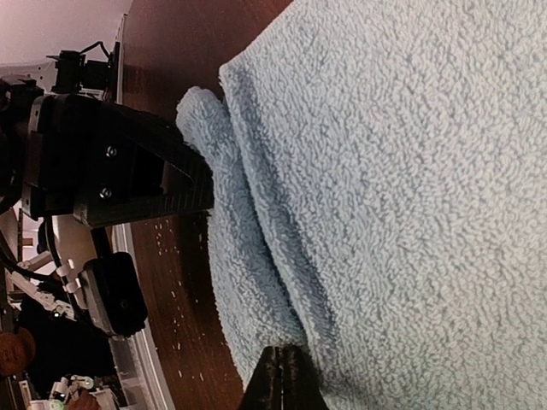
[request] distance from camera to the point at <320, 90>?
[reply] 8.1 centimetres.
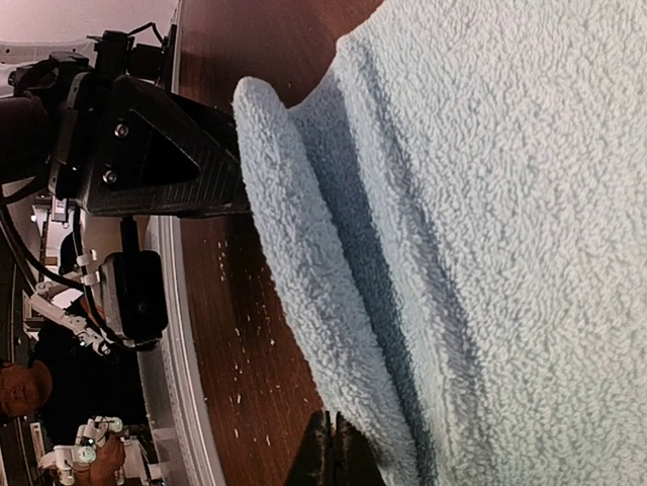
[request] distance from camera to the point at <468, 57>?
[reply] 7.2 centimetres.
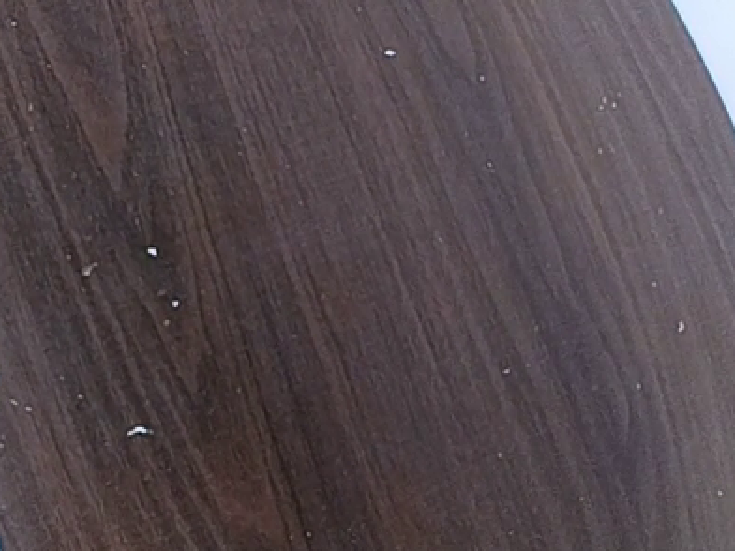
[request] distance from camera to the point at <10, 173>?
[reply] 21.1 centimetres.
